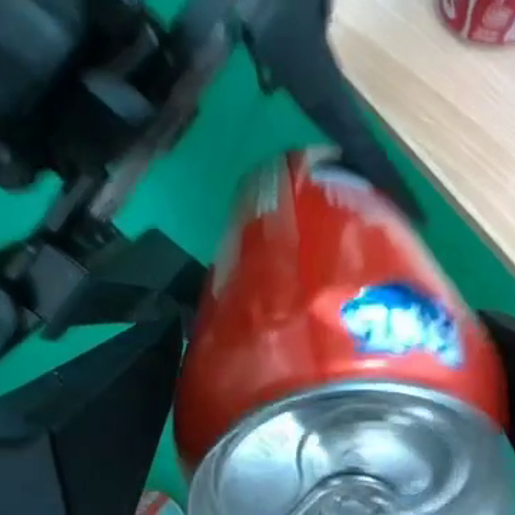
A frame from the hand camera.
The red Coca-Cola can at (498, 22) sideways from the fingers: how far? right by 9.5cm
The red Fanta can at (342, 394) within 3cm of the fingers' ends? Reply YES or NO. NO
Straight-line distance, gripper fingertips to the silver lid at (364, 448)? approximately 3.8cm
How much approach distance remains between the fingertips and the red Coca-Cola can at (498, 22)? approximately 17.0cm
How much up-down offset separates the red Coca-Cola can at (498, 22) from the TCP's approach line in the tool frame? up by 8.4cm
